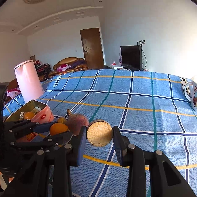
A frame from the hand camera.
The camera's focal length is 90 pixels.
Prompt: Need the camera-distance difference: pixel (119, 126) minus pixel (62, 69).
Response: Around -300.1 cm, I think.

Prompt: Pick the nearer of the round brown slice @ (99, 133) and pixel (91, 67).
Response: The round brown slice @ (99, 133) is nearer.

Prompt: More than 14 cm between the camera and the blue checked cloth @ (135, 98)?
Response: Yes.

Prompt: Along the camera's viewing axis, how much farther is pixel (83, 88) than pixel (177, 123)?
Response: Around 22.7 cm, I think.

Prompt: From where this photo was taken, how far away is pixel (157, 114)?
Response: Around 20.4 cm.

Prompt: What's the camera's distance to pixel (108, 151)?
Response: The camera is 14.9 cm from pixel (108, 151).

